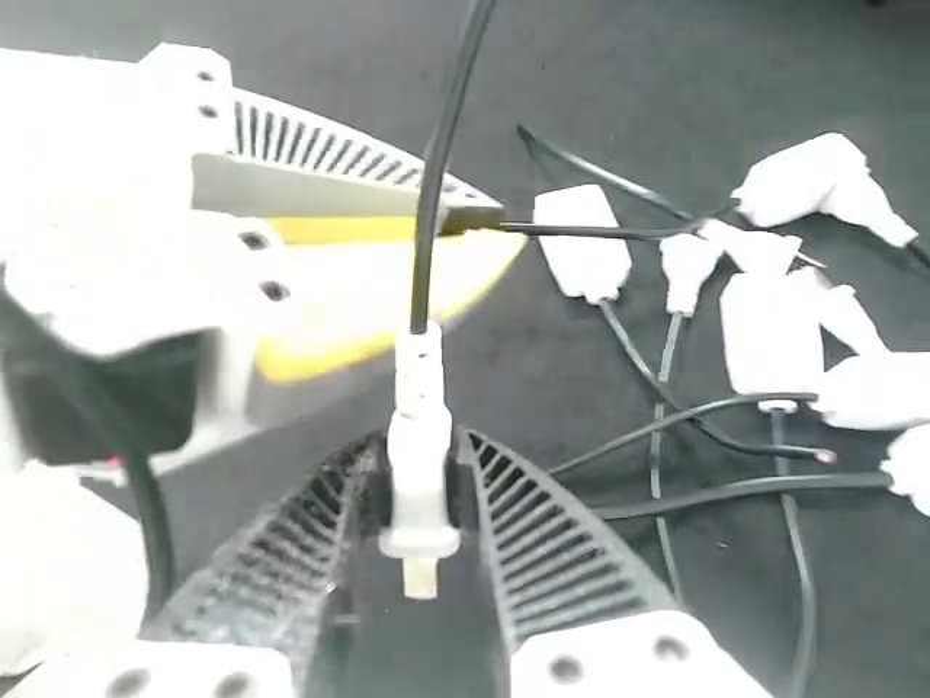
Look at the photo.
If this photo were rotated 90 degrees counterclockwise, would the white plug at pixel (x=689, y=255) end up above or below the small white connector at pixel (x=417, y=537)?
above
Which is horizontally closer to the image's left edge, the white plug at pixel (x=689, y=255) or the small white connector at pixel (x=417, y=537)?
the small white connector
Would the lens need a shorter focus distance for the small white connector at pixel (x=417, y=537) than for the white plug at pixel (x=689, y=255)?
yes
